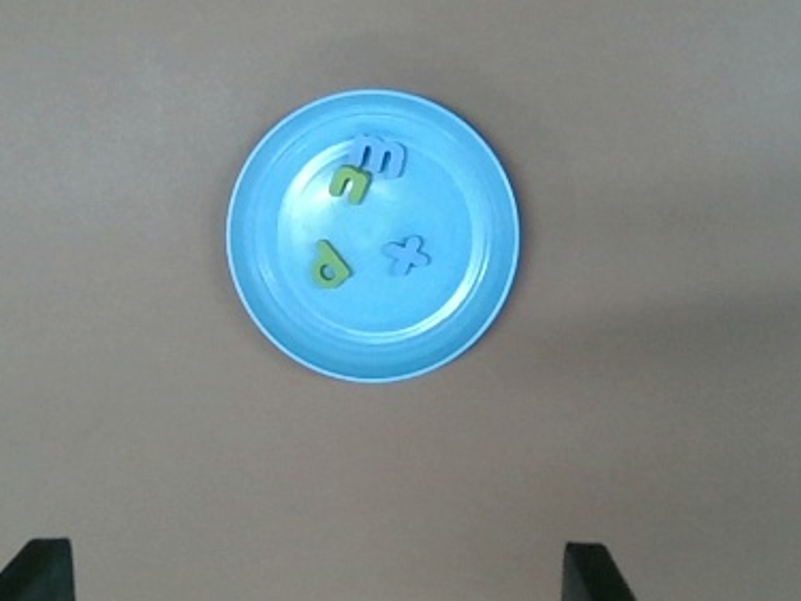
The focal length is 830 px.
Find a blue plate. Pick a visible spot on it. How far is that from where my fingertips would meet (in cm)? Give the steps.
Where the fingertips would meet: pixel (318, 590), depth ≈ 16.4 cm
Blue plate: pixel (374, 223), depth ≈ 58.3 cm
Ahead = object depth − fingertip depth = 58.3 − 16.4 = 41.9 cm
Right of the fingertips ≈ 1.4 cm
Down from the fingertips ≈ -9.9 cm
Total distance = √(ahead² + right² + down²) = √(41.9² + 1.4² + (-9.9)²) = 43.1 cm
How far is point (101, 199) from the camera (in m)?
0.600
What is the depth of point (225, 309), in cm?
60.4
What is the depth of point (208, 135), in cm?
58.8
